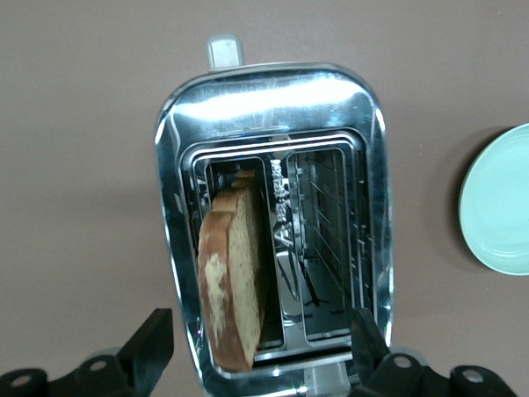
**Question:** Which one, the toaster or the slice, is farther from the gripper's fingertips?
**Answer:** toaster

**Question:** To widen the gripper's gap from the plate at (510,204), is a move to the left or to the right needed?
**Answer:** left

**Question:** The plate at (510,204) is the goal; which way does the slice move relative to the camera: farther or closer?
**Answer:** farther

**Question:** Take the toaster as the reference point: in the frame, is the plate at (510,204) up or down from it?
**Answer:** down

